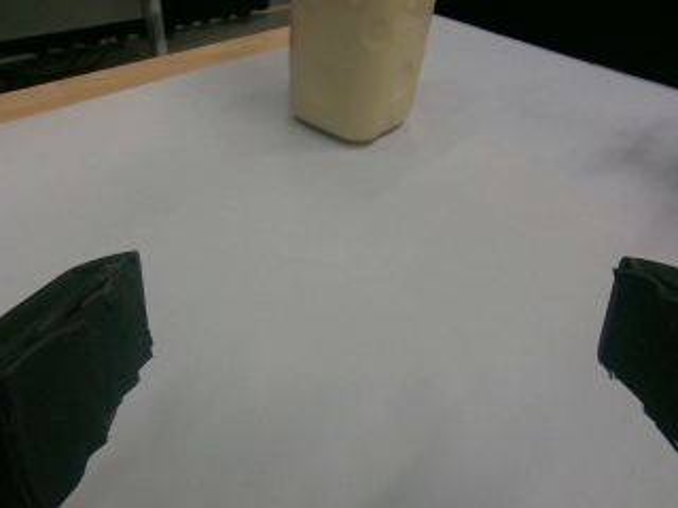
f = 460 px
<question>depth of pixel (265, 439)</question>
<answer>approx. 17.9 cm</answer>
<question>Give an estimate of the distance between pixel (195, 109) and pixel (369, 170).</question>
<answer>approx. 15.8 cm</answer>
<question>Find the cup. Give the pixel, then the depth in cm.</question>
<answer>(359, 64), 31.0 cm</answer>
